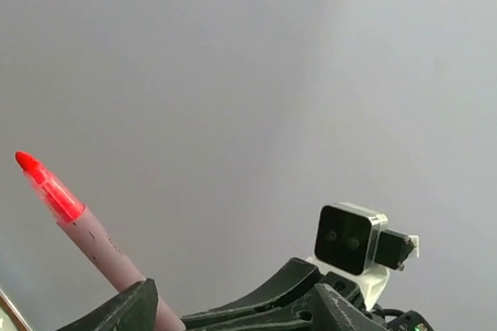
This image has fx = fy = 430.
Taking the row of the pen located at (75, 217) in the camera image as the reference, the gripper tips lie below it.
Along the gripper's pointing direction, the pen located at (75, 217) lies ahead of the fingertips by 1 cm.
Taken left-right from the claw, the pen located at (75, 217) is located 5 cm left.
